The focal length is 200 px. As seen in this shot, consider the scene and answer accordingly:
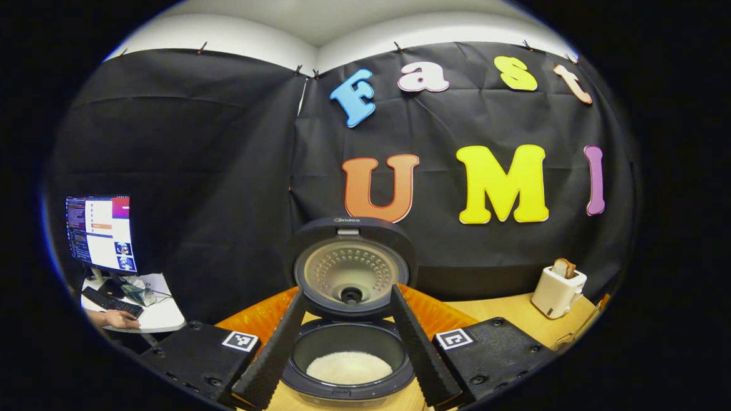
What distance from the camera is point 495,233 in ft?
1.79

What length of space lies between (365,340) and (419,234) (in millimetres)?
442

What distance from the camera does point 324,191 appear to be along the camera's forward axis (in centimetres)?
79.1

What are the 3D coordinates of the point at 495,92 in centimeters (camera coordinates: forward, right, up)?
(51.9, 51.2, 48.6)

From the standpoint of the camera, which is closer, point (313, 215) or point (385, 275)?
point (385, 275)

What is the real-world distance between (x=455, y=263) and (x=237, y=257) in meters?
0.84

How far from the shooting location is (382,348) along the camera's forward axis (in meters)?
0.28

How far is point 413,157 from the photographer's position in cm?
69.0

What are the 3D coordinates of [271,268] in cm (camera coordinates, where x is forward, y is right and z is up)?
(76.6, -41.2, -32.2)

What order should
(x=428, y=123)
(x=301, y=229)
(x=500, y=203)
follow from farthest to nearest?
(x=428, y=123) → (x=500, y=203) → (x=301, y=229)

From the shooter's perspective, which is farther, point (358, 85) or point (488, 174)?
point (358, 85)

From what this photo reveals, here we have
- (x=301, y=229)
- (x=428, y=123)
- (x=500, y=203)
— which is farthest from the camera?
(x=428, y=123)

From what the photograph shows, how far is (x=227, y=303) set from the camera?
2.036ft

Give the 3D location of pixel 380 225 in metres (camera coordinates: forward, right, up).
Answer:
(0.253, 0.020, -0.030)

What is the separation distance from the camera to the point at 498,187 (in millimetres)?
540

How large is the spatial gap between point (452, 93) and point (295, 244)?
2.589ft

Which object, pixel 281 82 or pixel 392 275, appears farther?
pixel 281 82

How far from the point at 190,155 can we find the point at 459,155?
1.01 metres

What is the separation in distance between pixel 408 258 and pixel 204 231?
2.549 ft

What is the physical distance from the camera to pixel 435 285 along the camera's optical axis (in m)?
0.63

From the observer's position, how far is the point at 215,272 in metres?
0.61

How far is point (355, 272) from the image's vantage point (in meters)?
0.30

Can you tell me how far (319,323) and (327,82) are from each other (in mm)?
1147
